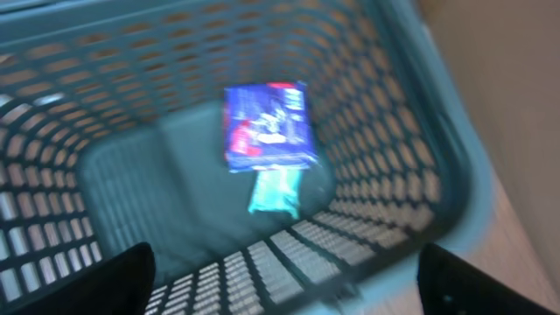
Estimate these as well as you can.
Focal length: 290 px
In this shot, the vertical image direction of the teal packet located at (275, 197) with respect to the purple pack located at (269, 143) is down.
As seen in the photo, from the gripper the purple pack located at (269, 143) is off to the left.
